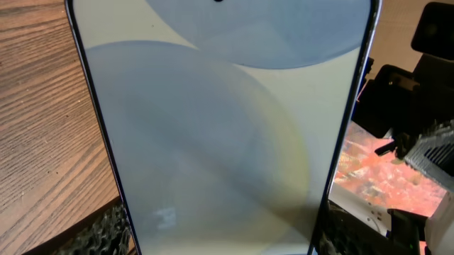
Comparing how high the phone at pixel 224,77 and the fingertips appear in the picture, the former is higher.
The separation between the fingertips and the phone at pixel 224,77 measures 5.7 cm.
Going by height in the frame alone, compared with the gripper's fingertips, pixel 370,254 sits lower.
